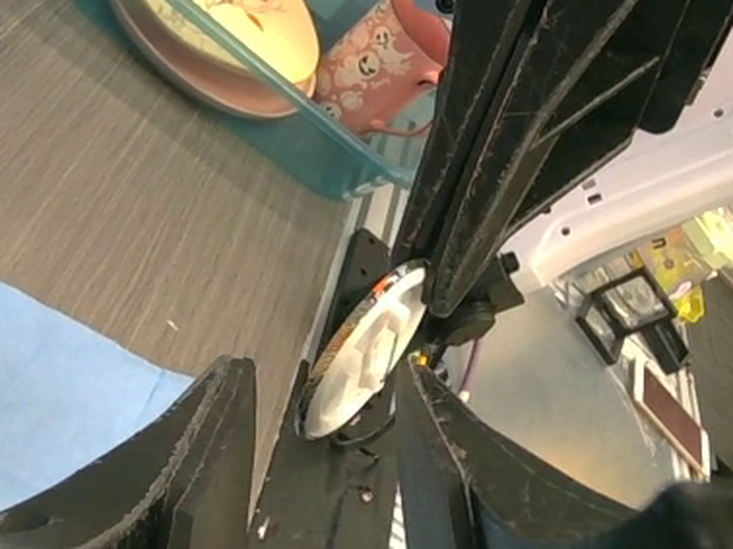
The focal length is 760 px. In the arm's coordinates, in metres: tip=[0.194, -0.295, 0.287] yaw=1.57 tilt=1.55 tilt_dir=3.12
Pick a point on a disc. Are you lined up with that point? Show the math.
Disc: pixel (357, 361)
Going straight down, the gripper lands at: (322, 372)
Error right in the image ≈ 0.003 m
Error up in the image ≈ 0.000 m
Image right, in the arm's axes = (cos(yaw), sin(yaw)) = (cos(1.57), sin(1.57)) = (0.001, 1.000)
Image up, in the arm's axes = (-sin(yaw), cos(yaw)) = (-1.000, 0.001)
Move = error right · image right + error up · image up = 0.003 · (0.001, 1.000) + 0.000 · (-1.000, 0.001) = (0.000, 0.003) m
New position = tip + move = (0.194, -0.295) + (0.000, 0.003) = (0.194, -0.292) m
Distance to move = √(0.000² + 0.003²) = 0.003 m
Lined up (within 0.02 m)? 0.003 < 0.02, so yes
